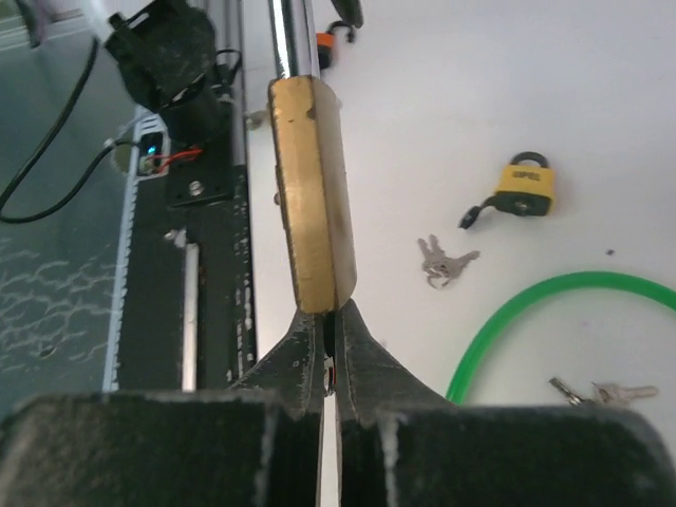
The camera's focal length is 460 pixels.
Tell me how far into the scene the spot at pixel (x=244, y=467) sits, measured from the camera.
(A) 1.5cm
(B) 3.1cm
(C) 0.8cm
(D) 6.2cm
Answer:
B
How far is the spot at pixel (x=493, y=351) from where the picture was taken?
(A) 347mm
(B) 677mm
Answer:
A
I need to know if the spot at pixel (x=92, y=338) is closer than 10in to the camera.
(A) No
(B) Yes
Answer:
A
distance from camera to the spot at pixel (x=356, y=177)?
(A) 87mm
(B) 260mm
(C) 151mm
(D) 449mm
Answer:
D
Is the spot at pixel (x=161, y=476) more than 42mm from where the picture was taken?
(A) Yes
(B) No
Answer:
B
